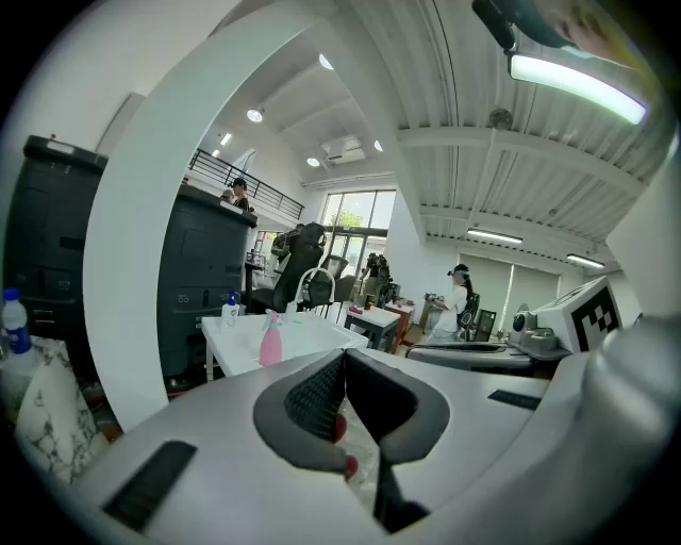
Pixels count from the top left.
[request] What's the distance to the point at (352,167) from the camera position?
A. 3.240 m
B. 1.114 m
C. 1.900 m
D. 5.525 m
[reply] D
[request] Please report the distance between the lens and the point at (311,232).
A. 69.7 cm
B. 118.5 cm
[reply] B
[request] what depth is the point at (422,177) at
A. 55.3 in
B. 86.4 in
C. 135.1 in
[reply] B
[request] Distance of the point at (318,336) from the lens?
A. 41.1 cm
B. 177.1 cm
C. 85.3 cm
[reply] C
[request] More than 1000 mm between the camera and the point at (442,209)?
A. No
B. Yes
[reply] B
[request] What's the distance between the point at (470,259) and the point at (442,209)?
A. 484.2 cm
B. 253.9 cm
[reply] B
